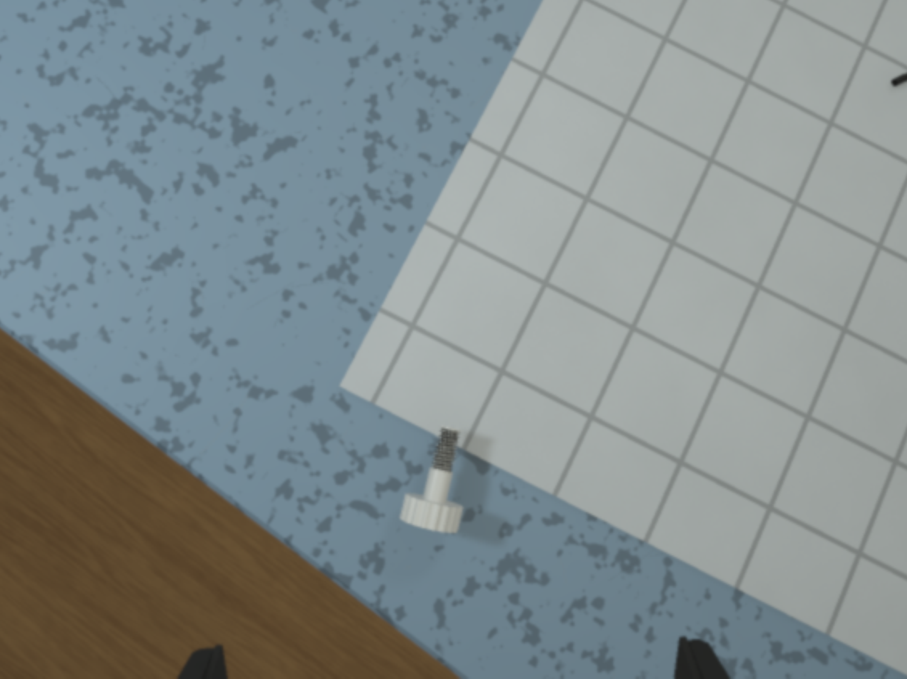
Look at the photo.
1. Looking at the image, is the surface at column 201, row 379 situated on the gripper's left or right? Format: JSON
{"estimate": "left"}
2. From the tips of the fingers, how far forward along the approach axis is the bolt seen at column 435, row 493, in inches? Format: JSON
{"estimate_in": 4.4}
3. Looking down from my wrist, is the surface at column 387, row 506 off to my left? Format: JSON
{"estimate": true}
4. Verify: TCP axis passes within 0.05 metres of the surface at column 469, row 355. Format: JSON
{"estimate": true}
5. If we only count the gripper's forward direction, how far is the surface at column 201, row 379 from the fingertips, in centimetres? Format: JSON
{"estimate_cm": 14.1}
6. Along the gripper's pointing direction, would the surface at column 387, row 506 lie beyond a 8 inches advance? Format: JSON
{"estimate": false}
